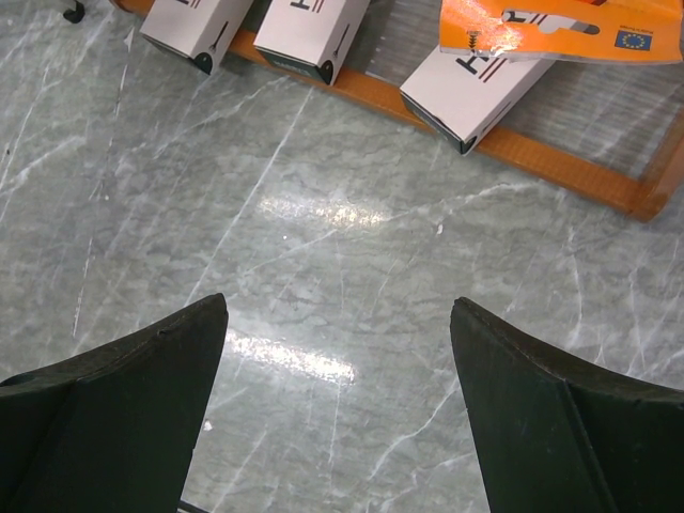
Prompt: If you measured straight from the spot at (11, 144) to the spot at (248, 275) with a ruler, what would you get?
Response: I get 335 mm.

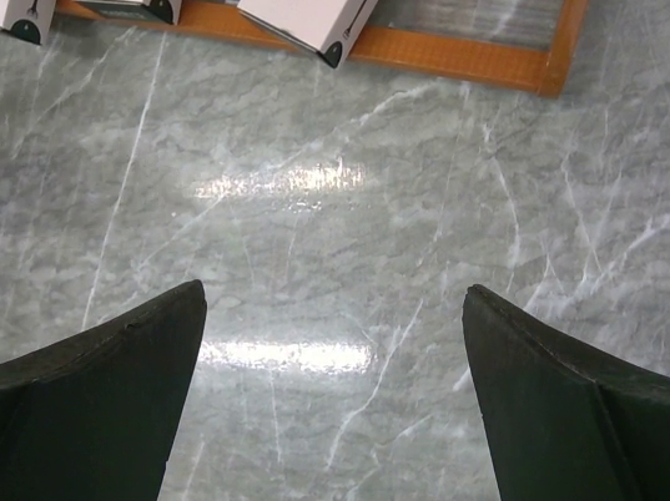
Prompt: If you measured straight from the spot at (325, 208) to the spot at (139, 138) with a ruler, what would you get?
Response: I get 154 mm.

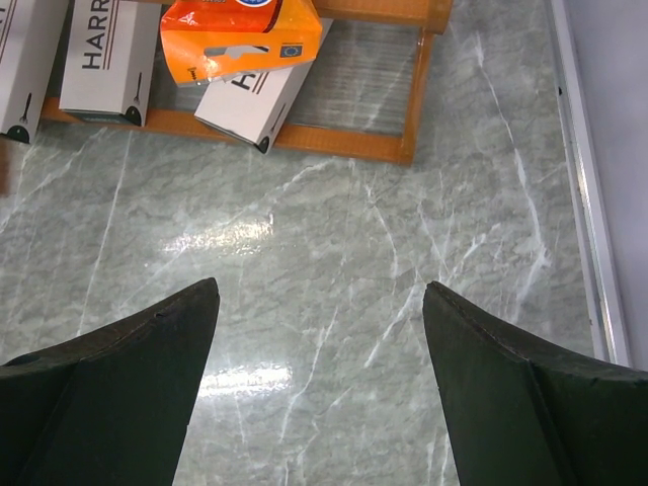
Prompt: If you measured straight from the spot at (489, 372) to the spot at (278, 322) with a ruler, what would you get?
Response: I get 290 mm.

